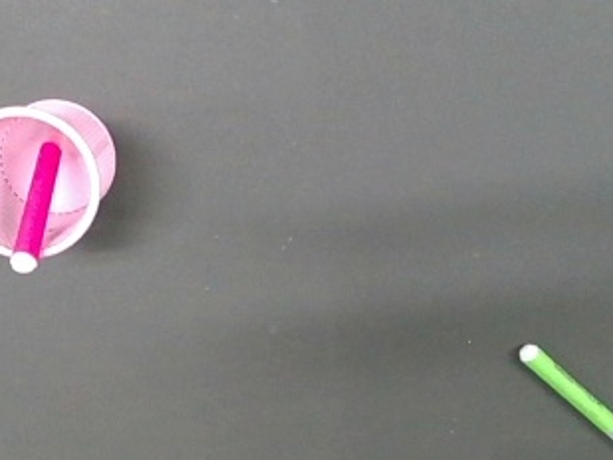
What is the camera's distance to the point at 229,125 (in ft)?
1.762

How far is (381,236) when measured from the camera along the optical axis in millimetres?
568

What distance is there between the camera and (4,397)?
1.863ft

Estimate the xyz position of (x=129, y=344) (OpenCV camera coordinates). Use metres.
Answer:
(-0.134, 0.086, 0.568)

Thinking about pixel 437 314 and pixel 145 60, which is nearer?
pixel 145 60

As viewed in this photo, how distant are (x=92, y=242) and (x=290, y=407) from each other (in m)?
0.198

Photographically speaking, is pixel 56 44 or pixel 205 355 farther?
pixel 205 355

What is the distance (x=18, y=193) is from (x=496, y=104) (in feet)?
1.115

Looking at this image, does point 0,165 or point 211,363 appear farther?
point 211,363

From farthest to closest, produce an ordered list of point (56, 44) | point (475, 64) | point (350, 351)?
1. point (350, 351)
2. point (475, 64)
3. point (56, 44)

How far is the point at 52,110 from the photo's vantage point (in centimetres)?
49.7

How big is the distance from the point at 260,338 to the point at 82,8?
0.874 ft

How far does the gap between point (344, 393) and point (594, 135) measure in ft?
0.852

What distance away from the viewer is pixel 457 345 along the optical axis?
1.952ft

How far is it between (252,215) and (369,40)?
14.4 cm

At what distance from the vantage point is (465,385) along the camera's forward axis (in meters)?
0.603

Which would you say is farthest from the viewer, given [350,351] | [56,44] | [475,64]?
[350,351]

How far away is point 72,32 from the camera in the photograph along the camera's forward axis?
511 mm

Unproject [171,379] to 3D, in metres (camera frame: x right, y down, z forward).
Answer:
(-0.104, 0.115, 0.578)

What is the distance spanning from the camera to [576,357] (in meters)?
0.607

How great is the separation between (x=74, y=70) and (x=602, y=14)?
0.360m

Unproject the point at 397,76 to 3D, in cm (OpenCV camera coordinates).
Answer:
(6.1, -10.5, 54.2)

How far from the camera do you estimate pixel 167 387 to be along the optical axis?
58.0 centimetres
